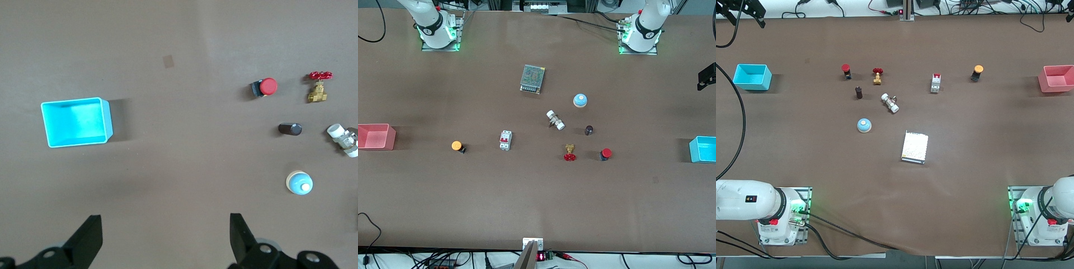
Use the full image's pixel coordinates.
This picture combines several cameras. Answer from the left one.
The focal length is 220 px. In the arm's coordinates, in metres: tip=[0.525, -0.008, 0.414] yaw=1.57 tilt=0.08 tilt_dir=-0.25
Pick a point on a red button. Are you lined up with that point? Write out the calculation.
Red button: at (267, 87)
Going straight down, the gripper lands at: (179, 133)
Gap right in the picture ≈ 0.201 m
Gap up in the picture ≈ 0.115 m
Picture right, in the arm's axes = (cos(yaw), sin(yaw)) = (cos(1.57), sin(1.57)) = (0.001, 1.000)
Picture up, in the arm's axes = (-sin(yaw), cos(yaw)) = (-1.000, 0.001)
Move = gap right · picture right + gap up · picture up = 0.201 · (0.001, 1.000) + 0.115 · (-1.000, 0.001) = (-0.115, 0.201) m
New position = tip + move = (0.525, -0.008) + (-0.115, 0.201) = (0.410, 0.193) m
Length of the move = √((-0.115)² + 0.201²) = 0.232 m
Lined up (within 0.02 m)? 0.232 ≥ 0.02, so no
